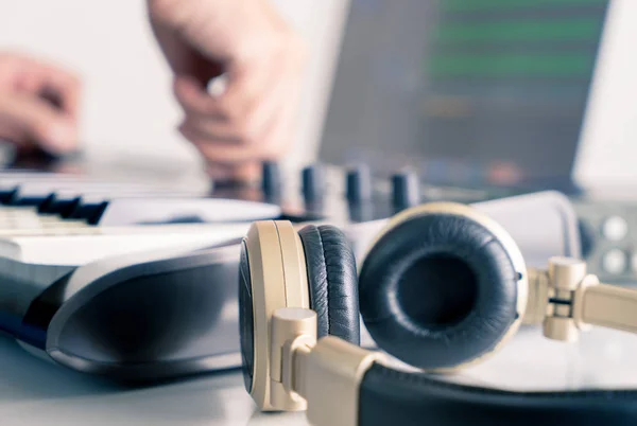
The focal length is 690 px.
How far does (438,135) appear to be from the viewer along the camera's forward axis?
66.5 inches

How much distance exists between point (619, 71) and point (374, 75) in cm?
68

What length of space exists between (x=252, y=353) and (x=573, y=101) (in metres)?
1.24

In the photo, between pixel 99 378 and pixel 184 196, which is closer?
pixel 99 378

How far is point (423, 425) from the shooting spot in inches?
9.6

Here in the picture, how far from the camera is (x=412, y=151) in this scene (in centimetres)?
176

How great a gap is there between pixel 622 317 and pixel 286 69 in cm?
59

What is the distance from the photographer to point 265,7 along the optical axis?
94 cm

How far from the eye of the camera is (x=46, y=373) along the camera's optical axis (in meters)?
0.42

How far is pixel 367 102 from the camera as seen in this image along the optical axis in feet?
6.16

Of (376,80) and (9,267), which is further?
(376,80)

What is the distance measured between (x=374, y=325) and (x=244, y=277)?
9 centimetres

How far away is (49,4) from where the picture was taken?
66.0 inches

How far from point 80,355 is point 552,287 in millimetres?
302

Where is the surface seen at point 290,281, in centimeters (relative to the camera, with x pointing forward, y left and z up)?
(33, 1, -3)

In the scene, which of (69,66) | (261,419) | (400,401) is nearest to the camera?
(400,401)

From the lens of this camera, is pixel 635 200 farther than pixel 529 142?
No

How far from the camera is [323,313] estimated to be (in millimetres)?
328

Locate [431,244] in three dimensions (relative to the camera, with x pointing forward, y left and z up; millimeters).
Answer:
(391, -65, -18)

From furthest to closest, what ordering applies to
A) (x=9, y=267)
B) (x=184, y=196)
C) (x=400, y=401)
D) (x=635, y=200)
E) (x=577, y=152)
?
(x=577, y=152)
(x=635, y=200)
(x=184, y=196)
(x=9, y=267)
(x=400, y=401)

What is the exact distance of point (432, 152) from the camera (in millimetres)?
1717

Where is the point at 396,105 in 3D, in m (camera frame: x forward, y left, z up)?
(1.81, -0.21, 0.28)

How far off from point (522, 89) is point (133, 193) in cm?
116
